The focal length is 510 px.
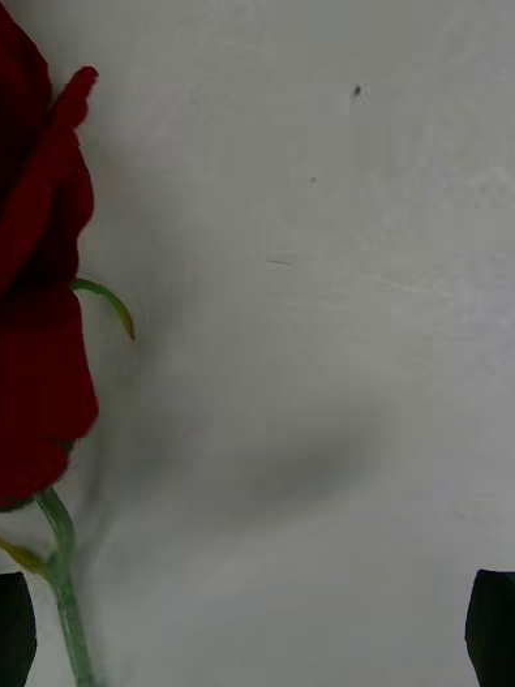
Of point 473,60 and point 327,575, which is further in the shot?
point 327,575

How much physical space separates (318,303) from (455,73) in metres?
0.06

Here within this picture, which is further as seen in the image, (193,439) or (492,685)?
(193,439)

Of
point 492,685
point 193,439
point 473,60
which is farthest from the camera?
point 193,439

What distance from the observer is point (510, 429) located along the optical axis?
0.464ft

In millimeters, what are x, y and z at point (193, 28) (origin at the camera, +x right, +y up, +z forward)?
(-14, 67, 107)

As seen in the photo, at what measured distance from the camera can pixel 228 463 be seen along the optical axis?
13.9cm

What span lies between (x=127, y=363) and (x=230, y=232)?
0.04 metres

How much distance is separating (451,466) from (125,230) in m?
0.11

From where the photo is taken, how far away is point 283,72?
0.11m

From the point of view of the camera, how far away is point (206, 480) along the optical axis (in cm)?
14.0

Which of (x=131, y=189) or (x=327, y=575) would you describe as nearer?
(x=131, y=189)

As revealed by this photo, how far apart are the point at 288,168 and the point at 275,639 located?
0.14 metres

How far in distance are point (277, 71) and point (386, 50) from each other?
2.4cm

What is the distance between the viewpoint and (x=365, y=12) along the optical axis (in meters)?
0.11

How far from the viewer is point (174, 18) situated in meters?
0.11

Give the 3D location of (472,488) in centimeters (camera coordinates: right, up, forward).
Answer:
(6.0, -4.1, 14.6)

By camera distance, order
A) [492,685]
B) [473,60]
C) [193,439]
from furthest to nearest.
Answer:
[193,439]
[473,60]
[492,685]

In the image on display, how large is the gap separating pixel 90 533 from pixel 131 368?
0.05 meters

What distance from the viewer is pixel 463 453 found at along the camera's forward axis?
5.62 inches

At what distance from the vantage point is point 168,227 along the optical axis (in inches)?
4.70

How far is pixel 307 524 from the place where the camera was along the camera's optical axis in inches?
5.78

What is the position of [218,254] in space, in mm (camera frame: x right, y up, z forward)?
(-9, 21, 122)
